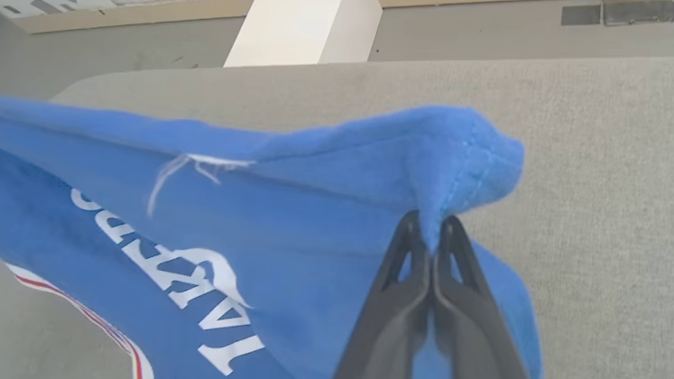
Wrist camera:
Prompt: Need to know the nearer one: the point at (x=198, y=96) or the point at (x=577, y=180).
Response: the point at (x=577, y=180)

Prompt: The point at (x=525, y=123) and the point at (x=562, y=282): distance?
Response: 14.3 cm

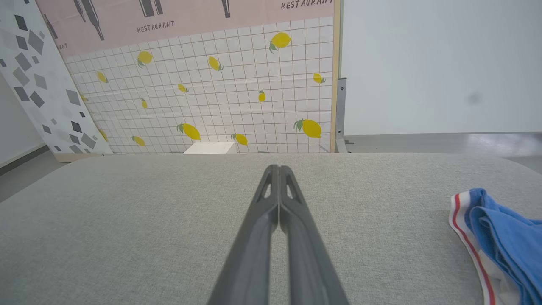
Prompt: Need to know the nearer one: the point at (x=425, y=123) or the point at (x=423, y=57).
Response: the point at (x=423, y=57)

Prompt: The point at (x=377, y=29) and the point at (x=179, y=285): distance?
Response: 103.9 cm

